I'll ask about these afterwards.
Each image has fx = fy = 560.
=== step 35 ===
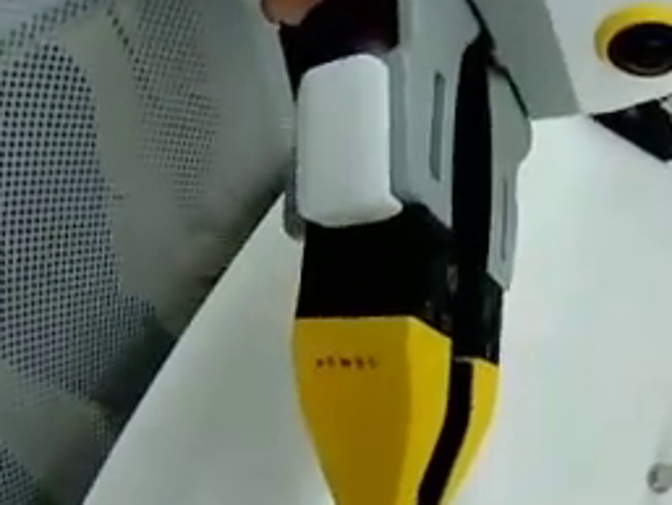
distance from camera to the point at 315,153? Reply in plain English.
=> Its depth is about 0.102 m.
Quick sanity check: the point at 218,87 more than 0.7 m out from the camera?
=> nope
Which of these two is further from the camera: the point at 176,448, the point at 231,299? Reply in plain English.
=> The point at 231,299 is the farther one.
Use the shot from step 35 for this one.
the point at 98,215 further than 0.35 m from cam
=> nope
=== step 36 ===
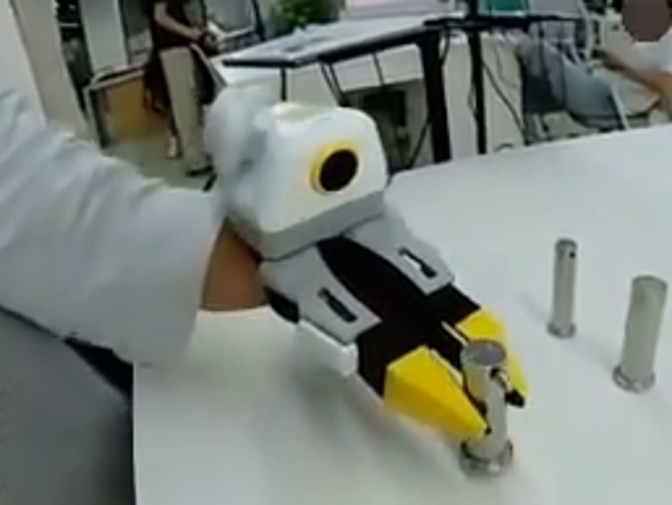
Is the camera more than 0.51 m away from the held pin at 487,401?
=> nope
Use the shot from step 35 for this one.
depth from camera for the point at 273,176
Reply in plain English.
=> Somewhere near 0.326 m.
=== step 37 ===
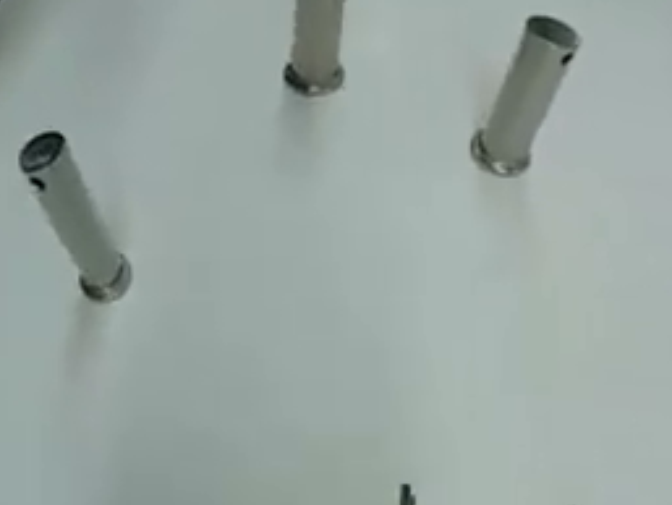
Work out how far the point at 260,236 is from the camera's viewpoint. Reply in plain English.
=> Roughly 0.192 m.
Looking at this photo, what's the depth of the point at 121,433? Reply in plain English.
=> Close to 0.151 m.
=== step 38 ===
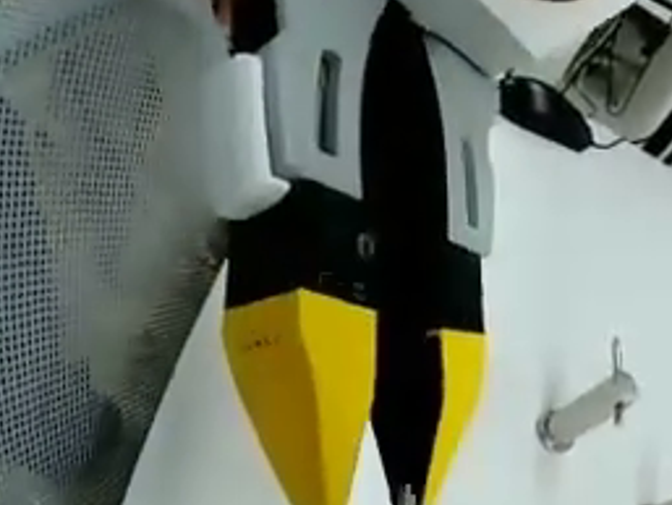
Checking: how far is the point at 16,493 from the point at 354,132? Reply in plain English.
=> approx 0.210 m
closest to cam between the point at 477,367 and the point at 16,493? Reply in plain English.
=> The point at 477,367 is closer to the camera.
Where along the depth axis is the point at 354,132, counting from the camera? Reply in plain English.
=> Maybe 0.117 m.
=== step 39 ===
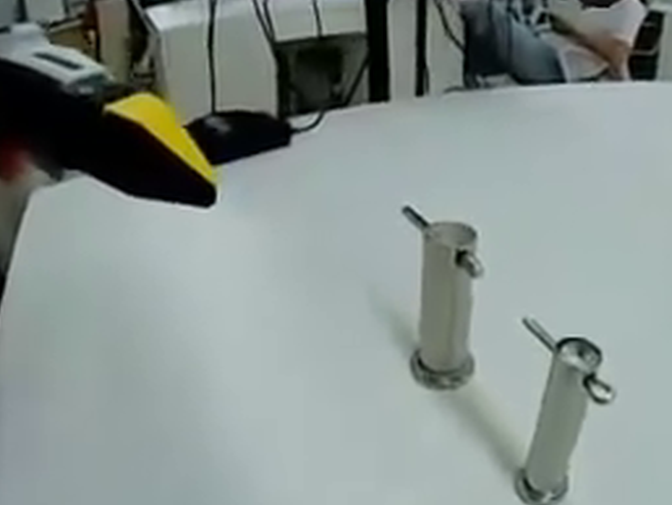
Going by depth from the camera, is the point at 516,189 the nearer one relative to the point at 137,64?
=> yep
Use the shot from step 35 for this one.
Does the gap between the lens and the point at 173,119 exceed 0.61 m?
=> nope
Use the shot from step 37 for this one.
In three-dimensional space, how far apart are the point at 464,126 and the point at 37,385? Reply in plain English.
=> Approximately 0.193 m.
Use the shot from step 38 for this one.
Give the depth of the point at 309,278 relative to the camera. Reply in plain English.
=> The camera is 0.103 m from the point at 309,278.
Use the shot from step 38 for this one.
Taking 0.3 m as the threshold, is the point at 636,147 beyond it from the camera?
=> yep
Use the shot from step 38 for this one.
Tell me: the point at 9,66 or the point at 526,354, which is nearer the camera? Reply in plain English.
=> the point at 9,66
